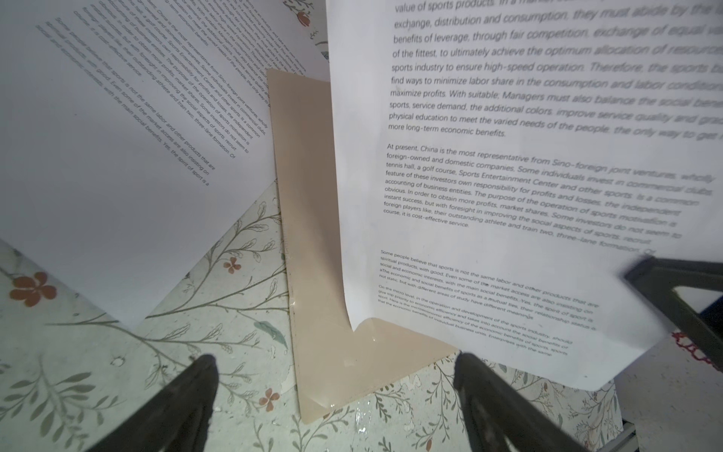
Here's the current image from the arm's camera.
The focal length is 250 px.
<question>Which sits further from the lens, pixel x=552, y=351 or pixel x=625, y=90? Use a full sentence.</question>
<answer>Measured from the camera, the farther of pixel x=625, y=90 and pixel x=552, y=351 is pixel x=552, y=351.</answer>
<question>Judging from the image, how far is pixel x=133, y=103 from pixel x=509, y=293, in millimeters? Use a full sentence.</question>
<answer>distance from pixel x=133, y=103 to pixel x=509, y=293 is roughly 300 millimeters</answer>
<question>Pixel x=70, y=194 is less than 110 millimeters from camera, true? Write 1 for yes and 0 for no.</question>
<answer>0</answer>
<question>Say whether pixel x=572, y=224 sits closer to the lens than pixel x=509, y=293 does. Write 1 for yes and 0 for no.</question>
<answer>1</answer>
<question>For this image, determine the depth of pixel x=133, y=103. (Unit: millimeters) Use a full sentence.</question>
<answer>The image puts pixel x=133, y=103 at a depth of 190 millimeters.</answer>
